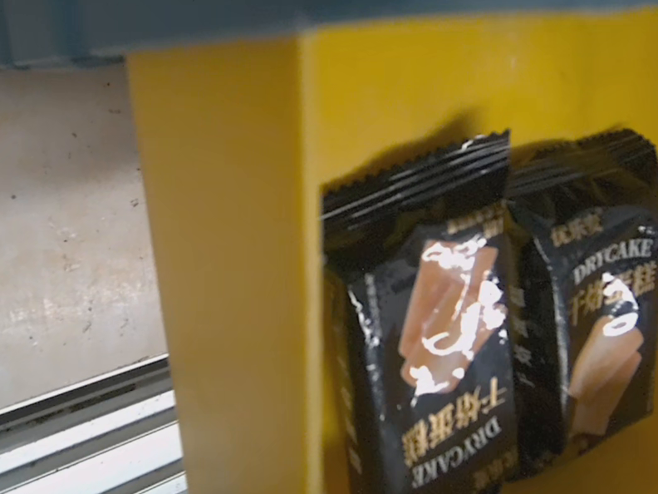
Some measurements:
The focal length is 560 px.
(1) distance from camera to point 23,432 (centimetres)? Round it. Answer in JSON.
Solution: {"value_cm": 24}
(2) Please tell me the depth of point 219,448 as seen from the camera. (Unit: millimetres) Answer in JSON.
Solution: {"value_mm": 83}
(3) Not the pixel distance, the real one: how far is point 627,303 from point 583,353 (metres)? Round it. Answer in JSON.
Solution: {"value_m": 0.02}
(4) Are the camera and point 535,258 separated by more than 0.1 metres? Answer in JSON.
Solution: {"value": true}
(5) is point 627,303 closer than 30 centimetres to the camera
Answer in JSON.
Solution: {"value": true}
